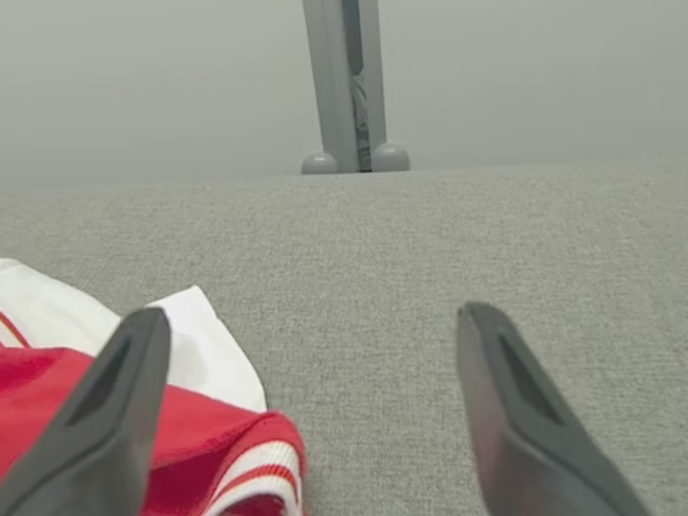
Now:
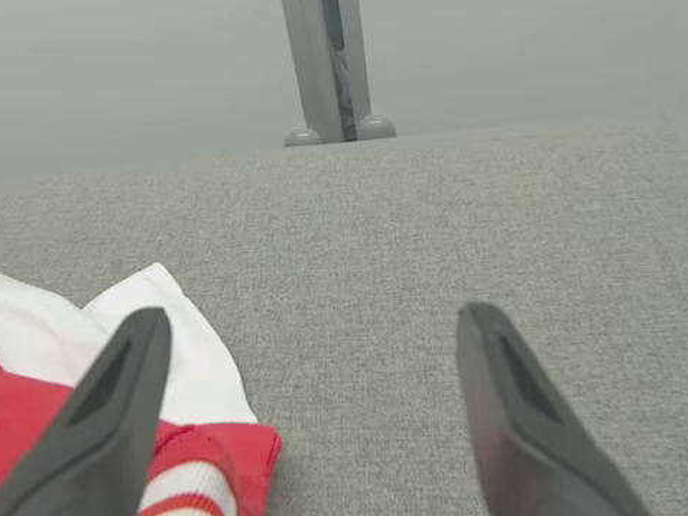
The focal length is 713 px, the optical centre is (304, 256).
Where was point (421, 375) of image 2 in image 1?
[431, 398]
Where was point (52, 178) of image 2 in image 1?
[86, 193]
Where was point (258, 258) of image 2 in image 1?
[282, 281]
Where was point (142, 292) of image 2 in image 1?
[178, 310]
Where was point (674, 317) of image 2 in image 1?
[663, 356]
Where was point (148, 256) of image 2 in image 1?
[180, 275]
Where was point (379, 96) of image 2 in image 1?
[395, 124]
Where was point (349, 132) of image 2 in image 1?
[363, 155]
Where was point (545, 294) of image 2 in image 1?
[547, 329]
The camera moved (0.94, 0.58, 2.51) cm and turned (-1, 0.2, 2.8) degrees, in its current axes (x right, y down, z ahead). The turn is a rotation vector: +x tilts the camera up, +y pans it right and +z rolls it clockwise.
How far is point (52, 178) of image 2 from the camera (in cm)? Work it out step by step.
Same point in image 1: (86, 193)
Lens distortion: small
With the camera's turn undone = (86, 193) rotated by (1, -0.2, -2.8) degrees = (80, 191)
Disparity in x = 80 − 52 = 28 px
Pixels from centre = 80 − 304 = -224 px
Depth = (focal length × move right − pixels from centre × move ahead) ÷ disparity = (713 × 0.94 − (-224) × 2.51) ÷ 28 = (670.22 − (-562.24)) ÷ 28 = 1232.46 ÷ 28 = 44.0 cm
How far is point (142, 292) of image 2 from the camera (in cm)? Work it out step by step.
Same point in image 1: (178, 310)
Lens distortion: small
With the camera's turn undone = (178, 310) rotated by (1, -0.2, -2.8) degrees = (178, 304)
Disparity in x = 178 − 142 = 36 px
Pixels from centre = 178 − 304 = -126 px
Depth = (focal length × move right − pixels from centre × move ahead) ÷ disparity = (713 × 0.94 − (-126) × 2.51) ÷ 36 = (670.22 − (-316.26)) ÷ 36 = 986.48 ÷ 36 = 27.4 cm
